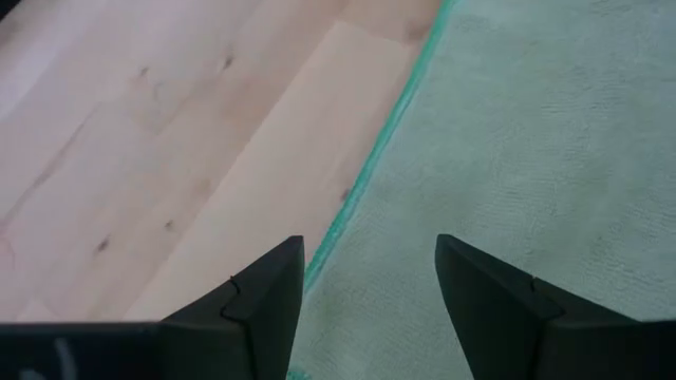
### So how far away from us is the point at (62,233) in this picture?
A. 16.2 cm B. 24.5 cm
A

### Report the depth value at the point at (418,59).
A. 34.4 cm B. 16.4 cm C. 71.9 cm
B

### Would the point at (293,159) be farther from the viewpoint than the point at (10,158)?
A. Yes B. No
B

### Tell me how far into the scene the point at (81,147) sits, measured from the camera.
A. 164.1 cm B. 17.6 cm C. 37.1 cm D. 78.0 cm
B

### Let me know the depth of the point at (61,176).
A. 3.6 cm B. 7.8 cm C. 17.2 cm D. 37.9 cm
C

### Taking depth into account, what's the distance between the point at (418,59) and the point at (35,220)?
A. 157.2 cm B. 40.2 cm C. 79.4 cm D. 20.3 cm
D

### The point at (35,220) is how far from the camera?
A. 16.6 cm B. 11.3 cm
A

